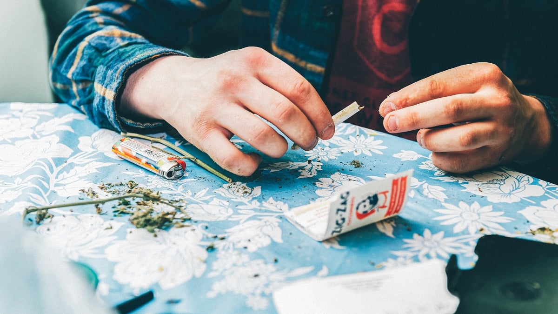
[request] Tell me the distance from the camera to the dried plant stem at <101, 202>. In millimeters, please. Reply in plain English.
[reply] From the lens, the dried plant stem at <101, 202> is about 413 mm away.
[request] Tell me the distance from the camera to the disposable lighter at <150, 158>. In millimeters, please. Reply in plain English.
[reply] From the lens, the disposable lighter at <150, 158> is about 479 mm away.
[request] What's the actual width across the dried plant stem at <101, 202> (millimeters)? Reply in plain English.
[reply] For the dried plant stem at <101, 202>, the width is 3 mm.
